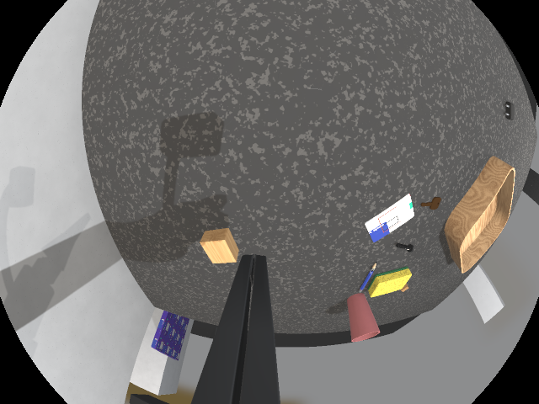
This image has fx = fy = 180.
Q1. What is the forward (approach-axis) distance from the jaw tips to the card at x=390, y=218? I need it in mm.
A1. about 116 mm

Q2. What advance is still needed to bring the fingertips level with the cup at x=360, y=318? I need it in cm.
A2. about 3.7 cm

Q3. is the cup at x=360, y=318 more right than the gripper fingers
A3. yes

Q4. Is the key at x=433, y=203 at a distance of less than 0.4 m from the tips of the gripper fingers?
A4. yes

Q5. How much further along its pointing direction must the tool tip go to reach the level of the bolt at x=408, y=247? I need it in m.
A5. about 0.104 m

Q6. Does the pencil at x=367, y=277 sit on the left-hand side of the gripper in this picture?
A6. no

